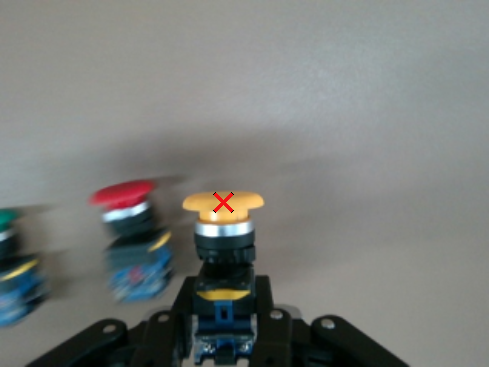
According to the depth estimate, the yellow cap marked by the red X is 13.6 cm from the camera.
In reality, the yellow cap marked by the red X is 1.6 cm wide.
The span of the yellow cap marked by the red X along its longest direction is 3.8 cm.
